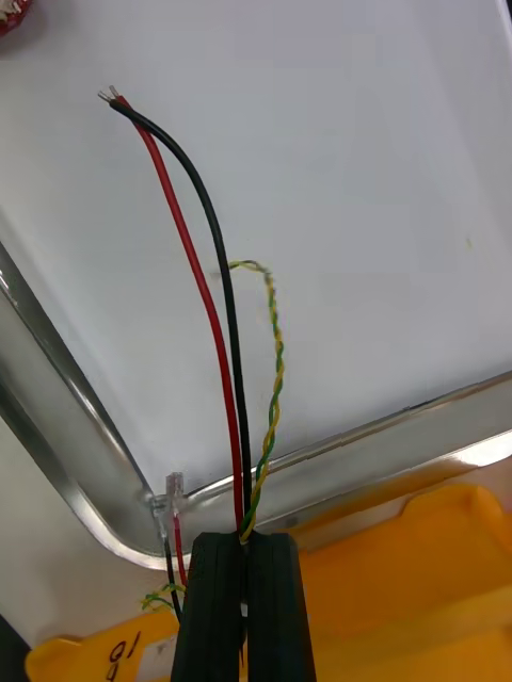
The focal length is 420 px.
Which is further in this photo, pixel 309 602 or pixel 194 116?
pixel 309 602

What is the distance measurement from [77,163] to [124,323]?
0.068 meters

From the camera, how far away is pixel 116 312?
0.186 metres

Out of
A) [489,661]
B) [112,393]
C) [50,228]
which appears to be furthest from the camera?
[489,661]

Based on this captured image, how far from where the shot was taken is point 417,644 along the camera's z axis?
0.148 m

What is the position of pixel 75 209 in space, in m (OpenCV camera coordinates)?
(-0.071, -0.054, 0.173)

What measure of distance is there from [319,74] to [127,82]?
72mm

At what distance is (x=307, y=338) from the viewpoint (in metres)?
0.184

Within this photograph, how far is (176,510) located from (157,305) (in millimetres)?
103

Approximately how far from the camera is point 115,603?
24.6 centimetres

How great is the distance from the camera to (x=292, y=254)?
6.83 inches

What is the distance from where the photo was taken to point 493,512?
0.195 meters

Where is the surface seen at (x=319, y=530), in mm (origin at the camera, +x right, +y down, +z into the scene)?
(38, 98, 218)

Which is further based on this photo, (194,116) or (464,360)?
(464,360)

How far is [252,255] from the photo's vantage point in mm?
175

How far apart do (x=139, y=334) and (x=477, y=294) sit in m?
0.145

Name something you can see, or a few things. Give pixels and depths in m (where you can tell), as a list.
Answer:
- red wire (186, 245)
- black wire (208, 214)
- metal tray (64, 405): 0.188 m

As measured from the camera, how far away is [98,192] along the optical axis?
0.170 meters
